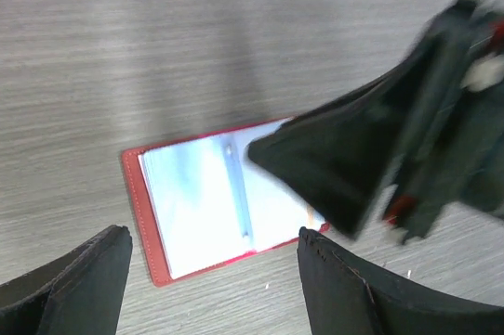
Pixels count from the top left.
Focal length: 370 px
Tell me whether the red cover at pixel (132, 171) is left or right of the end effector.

left

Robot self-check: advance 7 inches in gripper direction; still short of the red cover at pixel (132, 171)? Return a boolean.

false

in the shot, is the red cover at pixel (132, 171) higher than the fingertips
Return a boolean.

true

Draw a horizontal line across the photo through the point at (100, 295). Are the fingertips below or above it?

above

